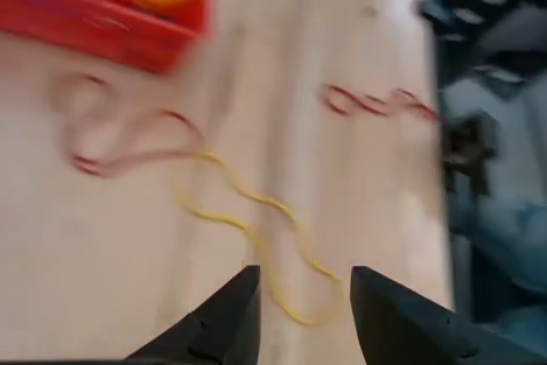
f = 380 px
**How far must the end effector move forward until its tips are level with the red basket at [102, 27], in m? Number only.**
0.166

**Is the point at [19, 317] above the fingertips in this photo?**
no

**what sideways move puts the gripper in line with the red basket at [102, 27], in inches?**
4.7 to the left

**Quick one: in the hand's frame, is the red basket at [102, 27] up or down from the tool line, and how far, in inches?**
3.3 up

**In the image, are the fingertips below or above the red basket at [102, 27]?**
below

